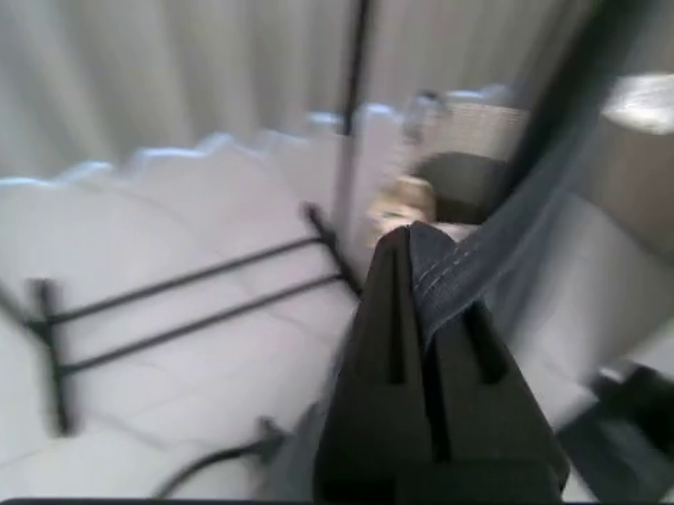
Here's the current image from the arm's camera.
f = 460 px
Q: If I'm looking through this camera, how far away is the point at (201, 76) (feet)?
A: It's 4.4 feet away.
Q: The point at (294, 335): more than 2 feet from the lens or not?
A: yep
Q: Estimate how far from the lens the point at (670, 181) is. Give it in feet.
A: That's 4.3 feet.
Q: I'd like to know the distance between the point at (84, 344) and the point at (90, 279). Give it in feet.
A: About 0.6 feet.
Q: The point at (0, 156) farther than the point at (84, 344) by (feet)?
A: The point at (0, 156) is farther by 0.7 feet.
